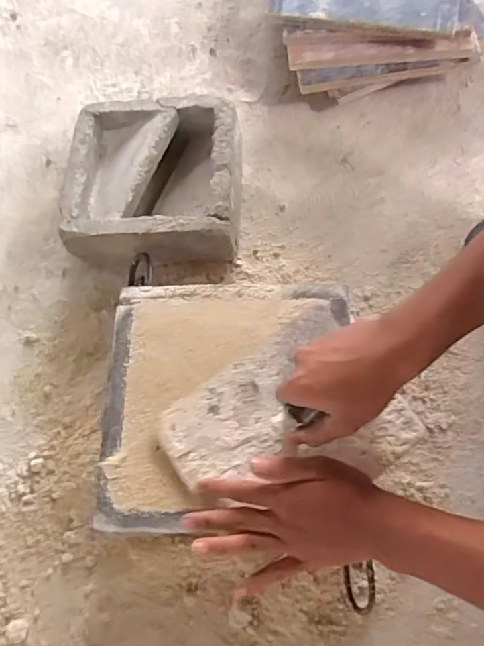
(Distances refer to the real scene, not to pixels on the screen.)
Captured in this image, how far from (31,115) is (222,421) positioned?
55.9 centimetres

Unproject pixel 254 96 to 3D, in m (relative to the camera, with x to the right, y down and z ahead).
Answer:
(0.019, -0.334, 0.771)

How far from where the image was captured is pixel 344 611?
56.2cm

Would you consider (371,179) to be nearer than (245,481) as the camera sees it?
No

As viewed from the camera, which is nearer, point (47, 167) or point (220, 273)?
point (220, 273)

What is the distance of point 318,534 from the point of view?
0.444 m

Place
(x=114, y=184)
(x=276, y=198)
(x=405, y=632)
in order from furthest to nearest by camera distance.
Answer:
1. (x=276, y=198)
2. (x=114, y=184)
3. (x=405, y=632)

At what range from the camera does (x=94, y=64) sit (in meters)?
0.798

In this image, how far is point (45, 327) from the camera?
69.6 centimetres

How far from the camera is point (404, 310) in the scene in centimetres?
41.2

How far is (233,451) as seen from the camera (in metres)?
0.502

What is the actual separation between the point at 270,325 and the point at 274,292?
1.42 inches

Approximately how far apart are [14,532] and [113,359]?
0.253 meters

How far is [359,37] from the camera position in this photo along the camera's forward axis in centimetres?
68.3

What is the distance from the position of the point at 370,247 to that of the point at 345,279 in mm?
56

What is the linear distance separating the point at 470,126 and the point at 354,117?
0.164 meters

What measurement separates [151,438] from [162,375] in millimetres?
60

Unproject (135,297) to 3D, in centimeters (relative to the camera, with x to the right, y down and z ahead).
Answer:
(-11.0, -2.7, 56.1)

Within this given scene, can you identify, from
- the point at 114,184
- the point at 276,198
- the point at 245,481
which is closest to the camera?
the point at 245,481

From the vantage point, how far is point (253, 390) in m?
0.516

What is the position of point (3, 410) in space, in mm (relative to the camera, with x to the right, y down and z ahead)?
(-289, 106, 679)

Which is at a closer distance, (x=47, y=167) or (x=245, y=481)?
(x=245, y=481)

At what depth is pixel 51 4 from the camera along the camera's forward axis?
830 millimetres
